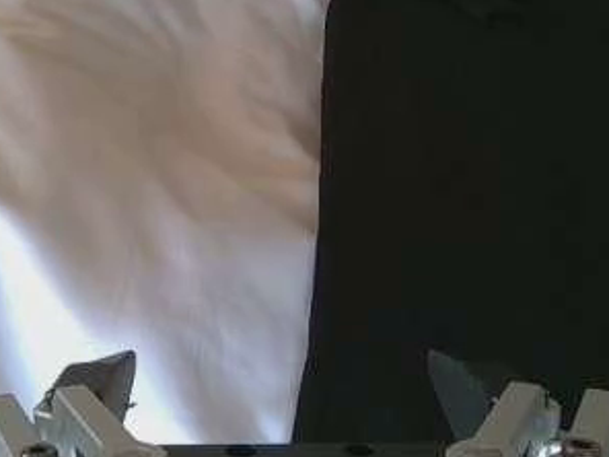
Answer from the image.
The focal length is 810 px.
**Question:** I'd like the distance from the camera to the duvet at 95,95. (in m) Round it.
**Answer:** 0.30m.

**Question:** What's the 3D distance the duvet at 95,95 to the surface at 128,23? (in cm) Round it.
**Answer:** 8cm.

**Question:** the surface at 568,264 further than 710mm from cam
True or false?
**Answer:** False.

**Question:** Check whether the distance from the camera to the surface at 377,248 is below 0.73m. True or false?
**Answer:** True.

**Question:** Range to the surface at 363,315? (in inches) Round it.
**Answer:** 12in.

